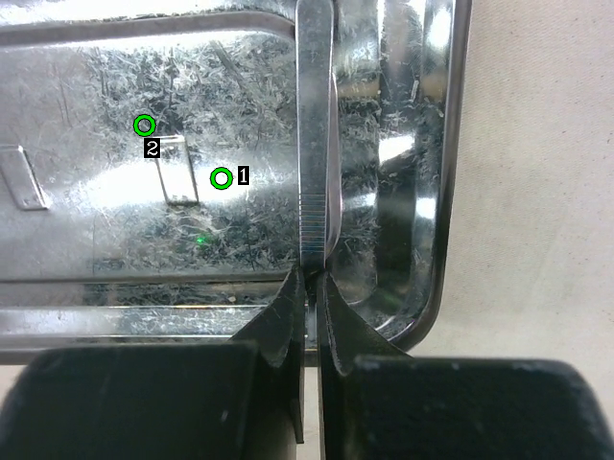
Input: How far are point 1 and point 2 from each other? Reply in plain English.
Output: The distance from point 1 to point 2 is 1.2 inches.
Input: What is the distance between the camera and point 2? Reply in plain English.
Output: The camera sees point 2 at a depth of 5.0 inches.
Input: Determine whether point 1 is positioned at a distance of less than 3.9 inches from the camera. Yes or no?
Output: No.
